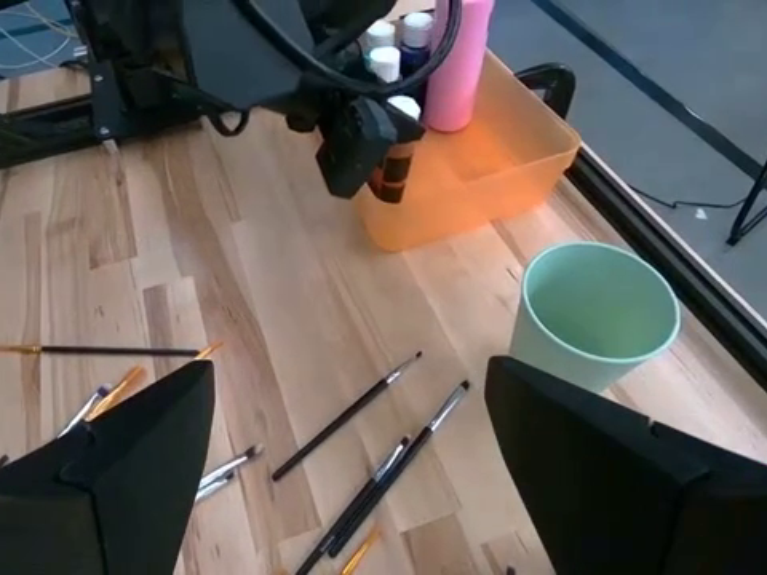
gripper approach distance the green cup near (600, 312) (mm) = 210
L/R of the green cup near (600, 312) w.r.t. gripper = right
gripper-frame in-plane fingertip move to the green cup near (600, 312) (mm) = 176 to the right and 76 down
